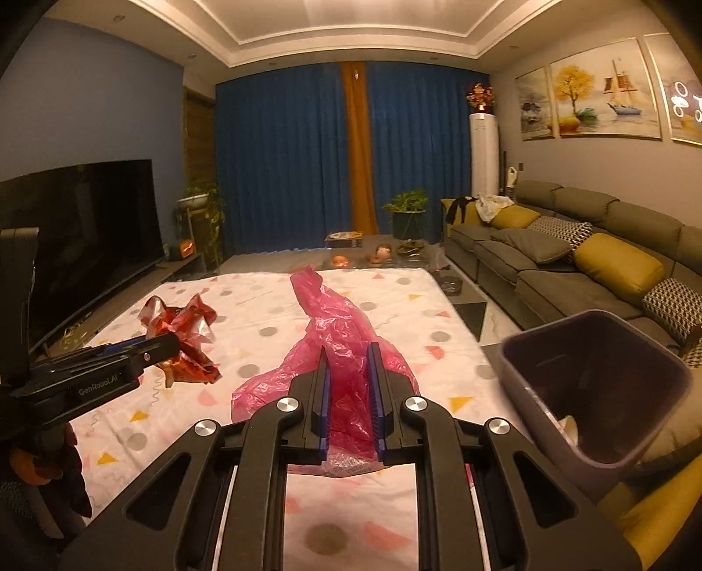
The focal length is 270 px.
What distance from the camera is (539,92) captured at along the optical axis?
162.8cm

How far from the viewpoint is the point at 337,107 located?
2668mm

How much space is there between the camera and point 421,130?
276.1 centimetres

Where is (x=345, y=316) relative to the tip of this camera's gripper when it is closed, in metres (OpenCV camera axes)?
(-0.003, -0.023, 0.002)

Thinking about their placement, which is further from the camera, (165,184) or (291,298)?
(165,184)

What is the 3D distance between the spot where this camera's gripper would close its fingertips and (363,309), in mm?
352

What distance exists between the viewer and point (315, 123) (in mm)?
2737

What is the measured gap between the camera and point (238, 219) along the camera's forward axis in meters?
3.118

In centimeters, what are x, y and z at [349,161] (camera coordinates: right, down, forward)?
(-0.1, -146.5, 291.0)

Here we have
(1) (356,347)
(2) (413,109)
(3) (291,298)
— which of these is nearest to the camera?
(1) (356,347)

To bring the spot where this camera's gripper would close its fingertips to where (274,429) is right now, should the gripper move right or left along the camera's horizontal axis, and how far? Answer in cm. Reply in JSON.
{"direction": "left", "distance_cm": 2.1}

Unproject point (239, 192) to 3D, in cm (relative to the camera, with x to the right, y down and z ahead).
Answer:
(-134.8, -117.2, 300.1)

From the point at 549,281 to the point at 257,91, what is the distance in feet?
11.497

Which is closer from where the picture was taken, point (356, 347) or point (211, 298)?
point (356, 347)

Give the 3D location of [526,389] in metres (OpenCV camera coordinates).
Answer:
(0.168, 0.097, 0.204)

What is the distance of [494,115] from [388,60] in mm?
1489

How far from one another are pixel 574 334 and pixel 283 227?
10.503 feet

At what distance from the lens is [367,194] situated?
3044 millimetres

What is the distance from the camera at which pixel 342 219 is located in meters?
3.156

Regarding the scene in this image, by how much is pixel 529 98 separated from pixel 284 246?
3.376m

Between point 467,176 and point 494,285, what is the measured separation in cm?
194.5

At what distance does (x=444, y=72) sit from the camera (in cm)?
244.4

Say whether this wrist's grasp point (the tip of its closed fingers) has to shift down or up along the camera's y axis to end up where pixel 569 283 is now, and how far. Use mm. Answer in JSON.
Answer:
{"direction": "up", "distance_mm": 58}

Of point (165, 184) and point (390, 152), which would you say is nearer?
point (165, 184)

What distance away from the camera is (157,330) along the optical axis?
168mm

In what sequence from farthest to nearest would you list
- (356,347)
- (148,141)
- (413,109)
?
1. (413,109)
2. (148,141)
3. (356,347)

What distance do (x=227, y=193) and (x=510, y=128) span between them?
3.524 meters
